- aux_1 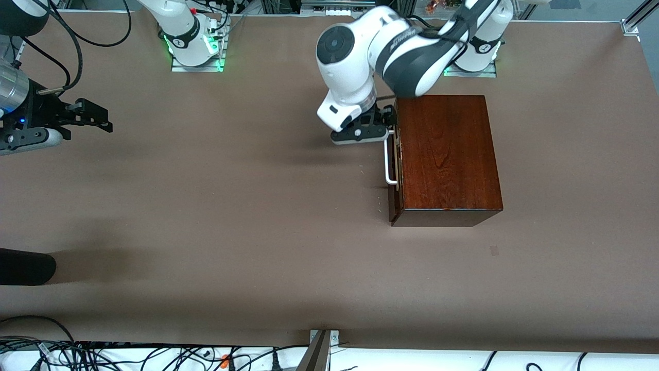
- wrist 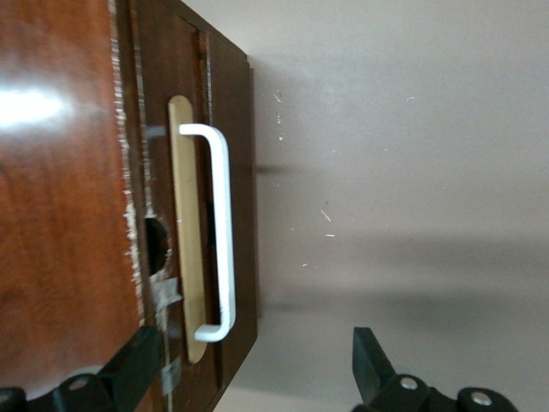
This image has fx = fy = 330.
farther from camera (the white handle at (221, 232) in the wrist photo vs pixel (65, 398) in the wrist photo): white handle at (221, 232) in the wrist photo
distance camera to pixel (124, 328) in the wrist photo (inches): 8.3
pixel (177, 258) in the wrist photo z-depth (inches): 9.2
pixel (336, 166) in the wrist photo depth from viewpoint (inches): 14.4
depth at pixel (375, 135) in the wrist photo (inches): 13.8
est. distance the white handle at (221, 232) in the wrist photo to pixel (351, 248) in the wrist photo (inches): 7.4
